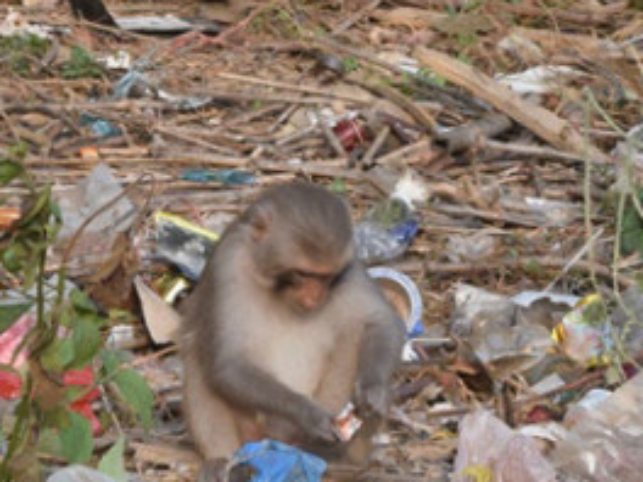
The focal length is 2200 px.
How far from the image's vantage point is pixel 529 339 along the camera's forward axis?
6.98m

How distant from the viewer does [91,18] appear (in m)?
10.1

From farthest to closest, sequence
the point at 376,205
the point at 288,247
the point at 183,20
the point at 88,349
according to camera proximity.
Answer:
the point at 183,20
the point at 376,205
the point at 288,247
the point at 88,349

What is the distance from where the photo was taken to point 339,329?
6.42 meters

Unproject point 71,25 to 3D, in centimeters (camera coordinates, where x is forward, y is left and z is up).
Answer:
(998, 114, 98)

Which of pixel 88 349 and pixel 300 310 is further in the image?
pixel 300 310

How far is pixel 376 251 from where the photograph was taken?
769cm

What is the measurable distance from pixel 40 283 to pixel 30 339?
131 millimetres

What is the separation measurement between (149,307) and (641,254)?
5.15 ft

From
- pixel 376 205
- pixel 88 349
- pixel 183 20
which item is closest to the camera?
pixel 88 349

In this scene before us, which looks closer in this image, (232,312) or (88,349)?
(88,349)

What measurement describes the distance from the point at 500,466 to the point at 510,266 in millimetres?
1936

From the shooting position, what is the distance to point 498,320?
712 cm

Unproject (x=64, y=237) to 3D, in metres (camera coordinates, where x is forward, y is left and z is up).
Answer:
(7.50, 0.88, 0.01)

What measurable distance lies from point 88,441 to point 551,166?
3696 millimetres

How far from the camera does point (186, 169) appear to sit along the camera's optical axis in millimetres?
8332

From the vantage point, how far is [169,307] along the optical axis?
283 inches

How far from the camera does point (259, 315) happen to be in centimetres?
629

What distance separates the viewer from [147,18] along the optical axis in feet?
33.5

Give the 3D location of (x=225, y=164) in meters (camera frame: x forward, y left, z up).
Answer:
(8.42, 0.37, 0.29)

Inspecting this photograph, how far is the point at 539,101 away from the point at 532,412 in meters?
2.87

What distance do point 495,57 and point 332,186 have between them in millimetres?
1798

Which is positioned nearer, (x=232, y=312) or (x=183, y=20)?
(x=232, y=312)
